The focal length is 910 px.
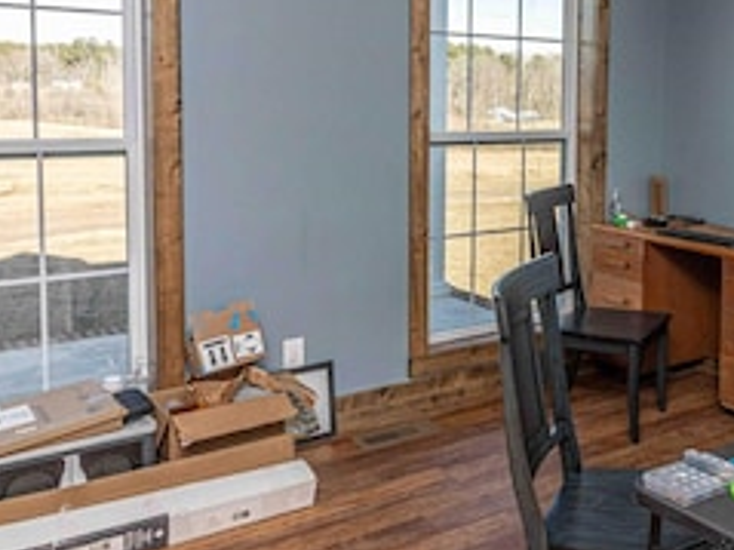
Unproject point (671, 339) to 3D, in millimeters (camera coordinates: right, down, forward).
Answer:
(1464, 322, 4270)

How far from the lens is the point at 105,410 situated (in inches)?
133

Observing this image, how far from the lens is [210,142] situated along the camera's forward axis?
144 inches

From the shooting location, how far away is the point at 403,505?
134 inches

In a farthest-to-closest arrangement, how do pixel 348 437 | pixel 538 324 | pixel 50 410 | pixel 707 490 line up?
pixel 348 437 > pixel 50 410 > pixel 538 324 > pixel 707 490

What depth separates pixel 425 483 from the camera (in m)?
3.56

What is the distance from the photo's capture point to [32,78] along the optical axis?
11.5 feet

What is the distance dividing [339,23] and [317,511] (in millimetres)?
1884

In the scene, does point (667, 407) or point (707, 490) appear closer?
point (707, 490)

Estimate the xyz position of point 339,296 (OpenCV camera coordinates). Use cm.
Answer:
(-9, 8, 401)

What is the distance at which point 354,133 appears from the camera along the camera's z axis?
3917mm

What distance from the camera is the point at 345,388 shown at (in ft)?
13.4

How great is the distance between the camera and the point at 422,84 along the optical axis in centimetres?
401

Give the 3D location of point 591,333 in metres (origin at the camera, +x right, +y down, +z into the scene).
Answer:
(0.97, 0.26, 3.90)

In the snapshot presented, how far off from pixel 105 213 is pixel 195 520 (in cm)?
117

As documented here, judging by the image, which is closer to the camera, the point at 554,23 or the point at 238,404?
the point at 238,404

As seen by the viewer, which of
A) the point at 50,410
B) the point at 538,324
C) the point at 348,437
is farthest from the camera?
the point at 348,437

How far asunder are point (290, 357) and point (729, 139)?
235cm

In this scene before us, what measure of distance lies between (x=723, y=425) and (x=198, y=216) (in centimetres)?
234

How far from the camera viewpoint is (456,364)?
14.2 feet

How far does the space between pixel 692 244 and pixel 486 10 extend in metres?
1.49

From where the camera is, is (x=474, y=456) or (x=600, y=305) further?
(x=600, y=305)

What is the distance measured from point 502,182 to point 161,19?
5.81 ft
